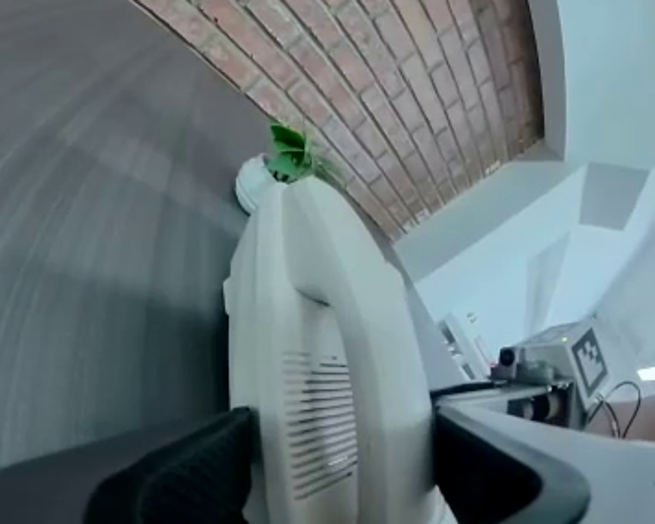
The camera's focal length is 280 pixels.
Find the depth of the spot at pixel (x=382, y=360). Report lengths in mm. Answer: 88
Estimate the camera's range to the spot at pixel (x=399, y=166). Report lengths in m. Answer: 0.78
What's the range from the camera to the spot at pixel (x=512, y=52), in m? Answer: 0.56
